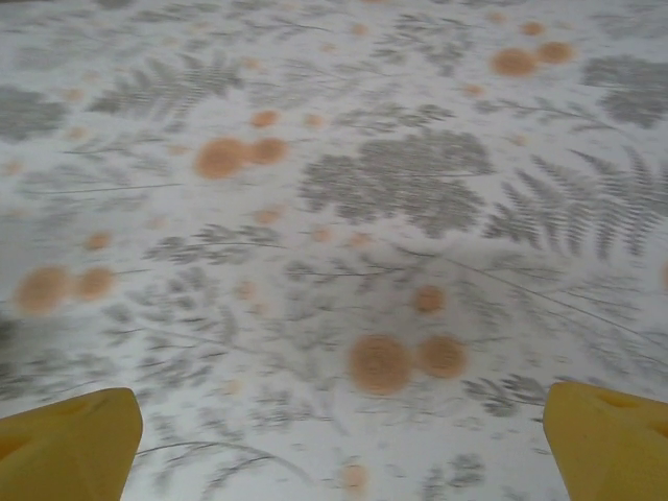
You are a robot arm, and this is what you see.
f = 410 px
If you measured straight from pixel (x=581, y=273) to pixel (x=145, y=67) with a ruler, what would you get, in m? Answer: Estimated: 0.448 m.
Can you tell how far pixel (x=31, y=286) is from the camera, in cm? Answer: About 31.1 cm.
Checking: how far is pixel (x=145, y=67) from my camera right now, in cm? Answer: Its depth is about 42.4 cm.
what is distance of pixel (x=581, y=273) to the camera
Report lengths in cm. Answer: About 27.6 cm from the camera.
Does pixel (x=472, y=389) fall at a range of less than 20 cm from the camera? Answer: Nope
